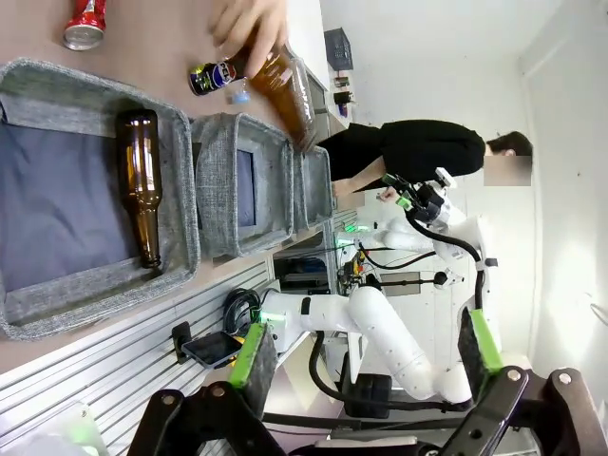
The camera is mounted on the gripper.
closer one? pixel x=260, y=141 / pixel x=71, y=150 pixel x=71, y=150
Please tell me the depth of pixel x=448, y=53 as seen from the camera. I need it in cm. 281.8
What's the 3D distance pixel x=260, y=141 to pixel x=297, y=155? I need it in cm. 12.0
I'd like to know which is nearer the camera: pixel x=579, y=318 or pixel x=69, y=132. pixel x=69, y=132
